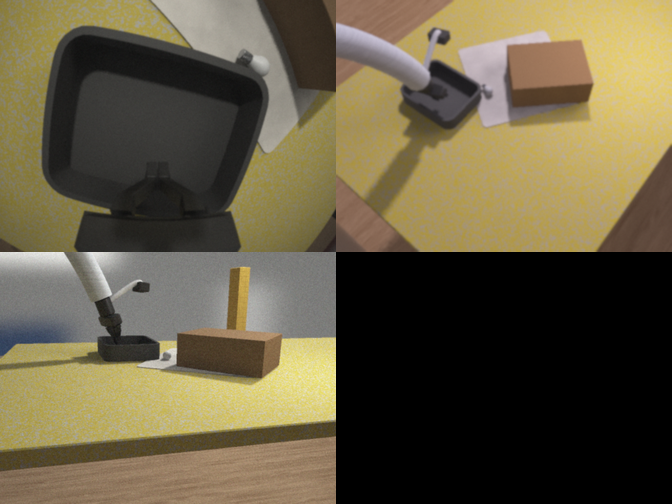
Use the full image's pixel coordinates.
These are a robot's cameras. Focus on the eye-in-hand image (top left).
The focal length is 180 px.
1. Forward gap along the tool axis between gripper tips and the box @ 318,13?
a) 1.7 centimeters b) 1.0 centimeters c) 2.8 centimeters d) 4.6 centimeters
c
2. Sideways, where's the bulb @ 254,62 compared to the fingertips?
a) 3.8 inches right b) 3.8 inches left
a
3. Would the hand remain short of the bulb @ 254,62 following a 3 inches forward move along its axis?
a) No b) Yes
a
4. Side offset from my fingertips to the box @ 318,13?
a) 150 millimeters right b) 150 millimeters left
a
